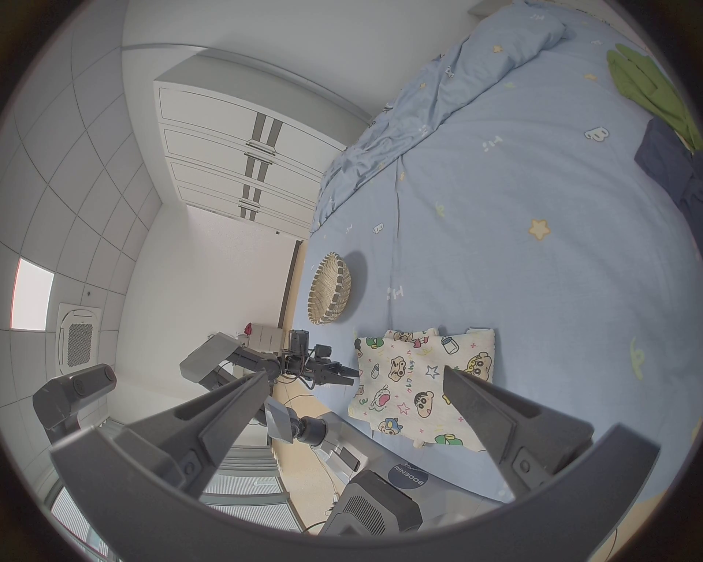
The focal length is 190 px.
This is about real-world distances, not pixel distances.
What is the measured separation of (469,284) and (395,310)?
7.37 inches

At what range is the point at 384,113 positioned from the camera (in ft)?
2.534

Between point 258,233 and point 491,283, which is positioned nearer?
point 491,283

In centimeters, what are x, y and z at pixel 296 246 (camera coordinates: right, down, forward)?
(-112.8, -72.7, 381.0)

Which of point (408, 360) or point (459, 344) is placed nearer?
point (459, 344)

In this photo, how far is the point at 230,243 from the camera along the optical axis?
3.156 m

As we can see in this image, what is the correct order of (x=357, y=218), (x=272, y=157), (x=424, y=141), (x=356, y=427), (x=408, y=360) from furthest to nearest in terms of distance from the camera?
(x=272, y=157) → (x=357, y=218) → (x=424, y=141) → (x=356, y=427) → (x=408, y=360)

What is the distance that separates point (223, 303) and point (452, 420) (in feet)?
11.892

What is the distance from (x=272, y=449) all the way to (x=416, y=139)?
4285 millimetres

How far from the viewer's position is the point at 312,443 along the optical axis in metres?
0.454

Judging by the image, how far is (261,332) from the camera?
2.851 metres

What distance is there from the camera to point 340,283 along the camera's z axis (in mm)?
572

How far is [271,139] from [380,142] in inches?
36.95

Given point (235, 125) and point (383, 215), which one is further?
point (235, 125)

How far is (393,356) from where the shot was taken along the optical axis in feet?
1.206

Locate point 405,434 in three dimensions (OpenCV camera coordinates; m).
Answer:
(0.103, 0.291, 0.292)

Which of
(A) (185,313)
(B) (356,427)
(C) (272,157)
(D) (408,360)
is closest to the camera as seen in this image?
(D) (408,360)

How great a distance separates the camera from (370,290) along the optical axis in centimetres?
56.1

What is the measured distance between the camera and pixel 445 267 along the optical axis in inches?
14.24

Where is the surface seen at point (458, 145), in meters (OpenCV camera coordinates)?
(0.277, -0.349, 0.382)

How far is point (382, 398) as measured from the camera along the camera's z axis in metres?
0.348

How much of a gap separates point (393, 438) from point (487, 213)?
501mm

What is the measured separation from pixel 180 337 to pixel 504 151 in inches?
161.01
